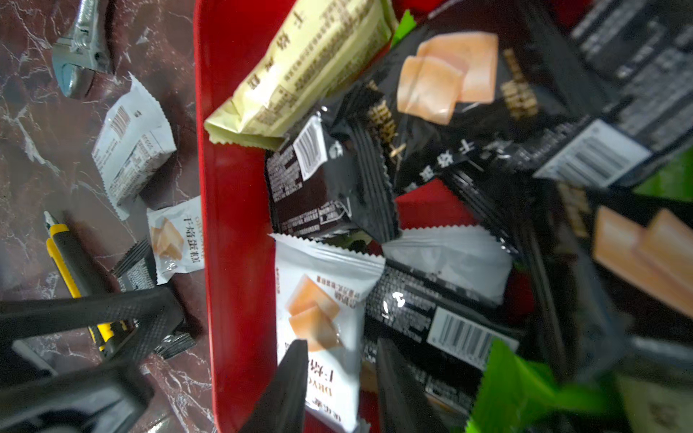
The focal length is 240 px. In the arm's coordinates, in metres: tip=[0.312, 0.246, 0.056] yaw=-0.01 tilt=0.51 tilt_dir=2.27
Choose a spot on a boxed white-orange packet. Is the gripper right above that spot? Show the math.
Boxed white-orange packet: pixel (318, 292)
Where the gripper would land: (344, 347)
Error right in the picture ≈ -0.011 m
Error up in the picture ≈ 0.020 m
Picture right, in the arm's axes = (cos(yaw), sin(yaw)) = (cos(-0.01), sin(-0.01)) = (1.000, -0.010)
Picture up, in the arm's axes = (-sin(yaw), cos(yaw)) = (0.010, 1.000)
Move = error right × picture right + error up × picture up = -0.011 × (1.000, -0.010) + 0.020 × (0.010, 1.000) = (-0.011, 0.020) m
Goal = tip + move = (0.312, 0.246) + (-0.011, 0.020) = (0.301, 0.266) m
Length of the move = √((-0.011)² + 0.020²) = 0.023 m
Lined up (within 0.02 m)? 0.023 ≥ 0.02, so no
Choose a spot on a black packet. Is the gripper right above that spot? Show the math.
Black packet: pixel (136, 271)
Where the gripper would land: (344, 347)
Error right in the picture ≈ -0.182 m
Error up in the picture ≈ -0.001 m
Picture right, in the arm's axes = (cos(yaw), sin(yaw)) = (cos(-0.01), sin(-0.01)) = (1.000, -0.010)
Picture up, in the arm's axes = (-sin(yaw), cos(yaw)) = (0.010, 1.000)
Move = error right × picture right + error up × picture up = -0.182 × (1.000, -0.010) + (-0.001) × (0.010, 1.000) = (-0.182, 0.001) m
Goal = tip + move = (0.312, 0.246) + (-0.182, 0.001) = (0.130, 0.247) m
Length of the move = √((-0.182)² + 0.001²) = 0.182 m
Lined up (within 0.02 m)? 0.182 ≥ 0.02, so no
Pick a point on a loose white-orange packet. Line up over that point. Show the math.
Loose white-orange packet: pixel (175, 240)
Where the gripper would land: (344, 347)
Error right in the picture ≈ -0.130 m
Error up in the picture ≈ 0.027 m
Picture right, in the arm's axes = (cos(yaw), sin(yaw)) = (cos(-0.01), sin(-0.01)) = (1.000, -0.010)
Picture up, in the arm's axes = (-sin(yaw), cos(yaw)) = (0.010, 1.000)
Move = error right × picture right + error up × picture up = -0.130 × (1.000, -0.010) + 0.027 × (0.010, 1.000) = (-0.130, 0.028) m
Goal = tip + move = (0.312, 0.246) + (-0.130, 0.028) = (0.182, 0.274) m
Length of the move = √((-0.130)² + 0.028²) = 0.133 m
Lined up before moving (within 0.02 m)? 0.133 ≥ 0.02, so no
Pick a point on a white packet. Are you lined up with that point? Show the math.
White packet: pixel (131, 142)
Where the gripper would land: (344, 347)
Error right in the picture ≈ -0.165 m
Error up in the picture ≈ 0.089 m
Picture right, in the arm's axes = (cos(yaw), sin(yaw)) = (cos(-0.01), sin(-0.01)) = (1.000, -0.010)
Picture up, in the arm's axes = (-sin(yaw), cos(yaw)) = (0.010, 1.000)
Move = error right × picture right + error up × picture up = -0.165 × (1.000, -0.010) + 0.089 × (0.010, 1.000) = (-0.164, 0.091) m
Goal = tip + move = (0.312, 0.246) + (-0.164, 0.091) = (0.148, 0.337) m
Length of the move = √((-0.164)² + 0.091²) = 0.188 m
Lined up (within 0.02 m)? 0.188 ≥ 0.02, so no
